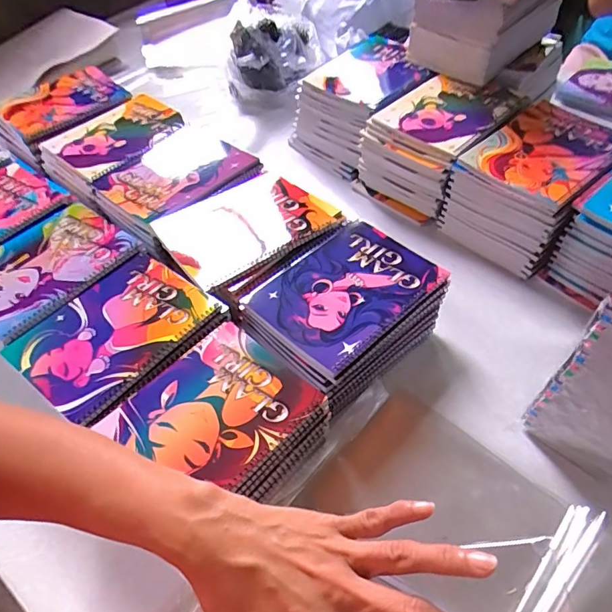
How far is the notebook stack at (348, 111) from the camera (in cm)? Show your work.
Endpoints: (396, 40), (307, 158)
True span: about 25.9 cm
Span in the image = sqrt((396 - 307)^2 + (158 - 40)^2) = 148 px
Focal length: about 460 px
Depth = focal length * true span / span in the image = 460 * 25.9 / 148 = 80.5 cm
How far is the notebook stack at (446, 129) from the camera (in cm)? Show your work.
Endpoints: (491, 87), (400, 204)
True span: about 23.5 cm
Span in the image = sqrt((491 - 400)^2 + (204 - 87)^2) = 148 px
Depth = focal length * true span / span in the image = 460 * 23.5 / 148 = 73.0 cm
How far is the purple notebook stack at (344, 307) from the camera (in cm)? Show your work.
Endpoints: (288, 365), (416, 253)
True span: about 21.0 cm
Span in the image = sqrt((416 - 288)^2 + (365 - 253)^2) = 170 px
Depth = focal length * true span / span in the image = 460 * 21.0 / 170 = 56.8 cm
